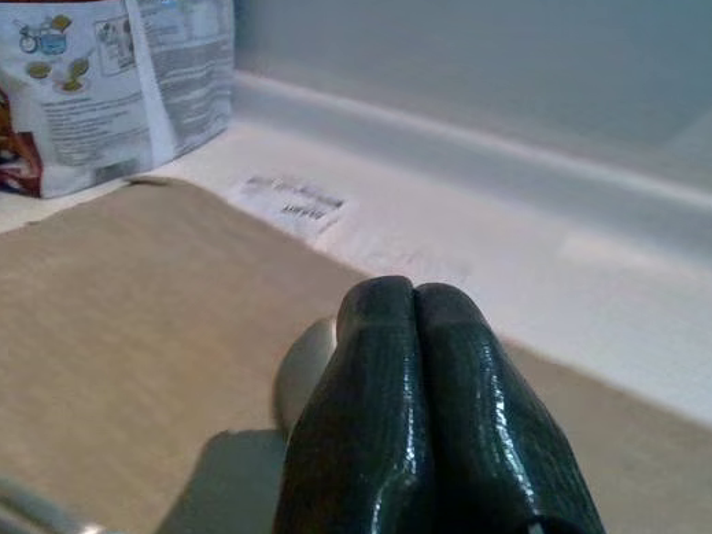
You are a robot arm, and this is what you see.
Question: Can you estimate how far the spot at pixel column 685, row 525 is from the spot at pixel column 262, row 435? [cm]
Answer: 13.2

Question: Which of the spot at pixel column 262, row 435 and the spot at pixel column 500, row 203 is the camera farther from?
Answer: spot at pixel column 500, row 203

Question: What's the spatial distance between the spot at pixel column 420, row 302 and the spot at pixel column 242, row 452? [cm]
Answer: 11.2

Question: From the viewpoint of this shot, is the spot at pixel column 48, row 387 under 9 cm away? Write 1 for yes and 0 for no.
Answer: 0

Question: Say whether the spot at pixel column 685, row 525 sits closer to the lens than the spot at pixel column 420, row 302 does. Write 1 for yes and 0 for no.
Answer: 0

Question: What's the range from the camera to the spot at pixel column 242, row 452? [cm]
Answer: 17.4

